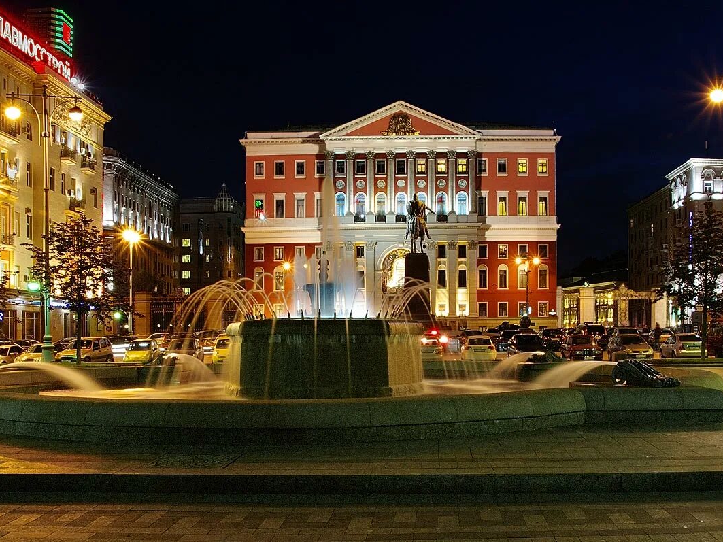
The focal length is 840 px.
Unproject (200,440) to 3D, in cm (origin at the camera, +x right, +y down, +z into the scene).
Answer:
(-207, 218, 1064)

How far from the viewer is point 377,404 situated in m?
10.9

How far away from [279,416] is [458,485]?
2.71 meters

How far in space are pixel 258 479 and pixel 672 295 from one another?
119 ft

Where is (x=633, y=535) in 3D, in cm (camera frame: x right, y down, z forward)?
(236, 230, 741)

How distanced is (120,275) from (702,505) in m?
36.9

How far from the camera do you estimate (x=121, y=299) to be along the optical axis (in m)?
41.1

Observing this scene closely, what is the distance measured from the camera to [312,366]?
44.3 feet

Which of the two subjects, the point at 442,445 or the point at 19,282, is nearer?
the point at 442,445

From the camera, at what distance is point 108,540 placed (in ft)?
23.4

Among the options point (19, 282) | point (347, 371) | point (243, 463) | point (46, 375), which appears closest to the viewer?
point (243, 463)

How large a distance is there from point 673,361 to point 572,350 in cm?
459

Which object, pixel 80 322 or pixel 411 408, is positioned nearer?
pixel 411 408

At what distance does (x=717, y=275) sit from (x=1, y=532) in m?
37.3

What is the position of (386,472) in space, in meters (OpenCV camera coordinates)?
(0.27, 2.14, 8.93)

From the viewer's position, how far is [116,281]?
43776 millimetres

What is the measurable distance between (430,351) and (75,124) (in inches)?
1939

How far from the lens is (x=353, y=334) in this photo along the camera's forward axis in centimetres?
1359

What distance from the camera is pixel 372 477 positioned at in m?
8.81

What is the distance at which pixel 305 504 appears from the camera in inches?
333

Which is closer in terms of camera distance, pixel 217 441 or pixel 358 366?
pixel 217 441

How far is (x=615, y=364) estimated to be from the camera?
640 inches

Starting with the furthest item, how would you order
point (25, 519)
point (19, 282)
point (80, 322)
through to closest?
point (19, 282), point (80, 322), point (25, 519)
